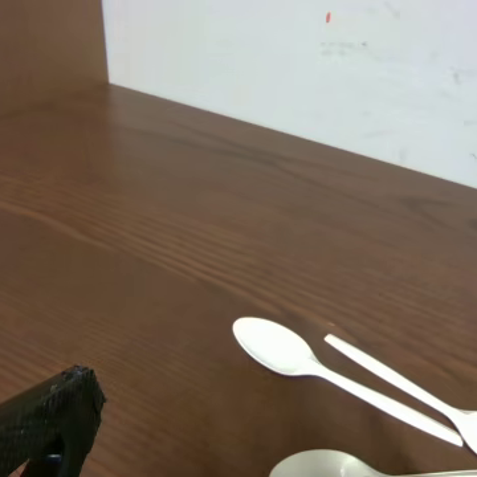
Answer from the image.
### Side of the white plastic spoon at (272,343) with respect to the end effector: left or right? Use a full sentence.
To grasp the white plastic spoon at (272,343), the jaws have to slide left.

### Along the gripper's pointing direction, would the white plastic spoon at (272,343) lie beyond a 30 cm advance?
no

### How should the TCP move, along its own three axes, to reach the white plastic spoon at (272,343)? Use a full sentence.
The hand-frame displacement from the fingertips to the white plastic spoon at (272,343) is 1.7 cm to the left, 12.6 cm down and 16.8 cm forward.

